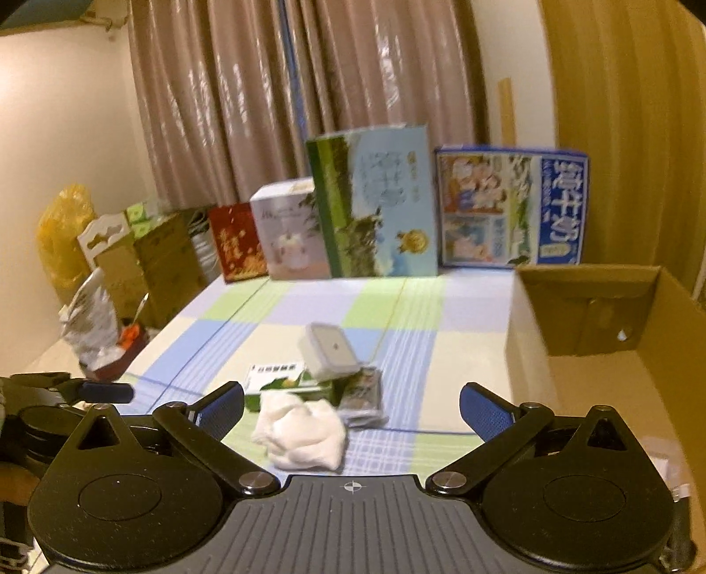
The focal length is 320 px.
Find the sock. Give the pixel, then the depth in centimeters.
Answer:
[305,431], 30.9 centimeters

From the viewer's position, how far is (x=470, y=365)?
38.8cm

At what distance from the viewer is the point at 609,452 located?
0.054 m

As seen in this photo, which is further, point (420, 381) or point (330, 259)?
point (330, 259)

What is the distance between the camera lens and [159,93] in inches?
53.29

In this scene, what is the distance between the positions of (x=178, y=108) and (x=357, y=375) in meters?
1.798

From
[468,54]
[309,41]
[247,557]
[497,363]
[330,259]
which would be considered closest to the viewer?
[247,557]

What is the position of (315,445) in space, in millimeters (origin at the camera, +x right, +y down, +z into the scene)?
(-34, 136, 302)

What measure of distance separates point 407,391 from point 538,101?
663mm

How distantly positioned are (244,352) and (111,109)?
1.867m

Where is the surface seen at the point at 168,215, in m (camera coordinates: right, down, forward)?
(-0.812, -0.402, 1.279)

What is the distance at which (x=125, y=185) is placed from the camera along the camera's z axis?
1.499m

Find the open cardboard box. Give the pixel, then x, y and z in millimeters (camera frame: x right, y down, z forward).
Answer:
[618,309], at (324, 4, 304)

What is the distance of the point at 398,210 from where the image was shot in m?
0.532

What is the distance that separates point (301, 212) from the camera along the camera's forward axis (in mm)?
570

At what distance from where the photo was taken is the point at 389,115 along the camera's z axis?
121.0 centimetres

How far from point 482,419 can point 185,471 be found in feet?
0.309

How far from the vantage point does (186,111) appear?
1.384 meters

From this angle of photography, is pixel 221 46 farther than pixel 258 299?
Yes
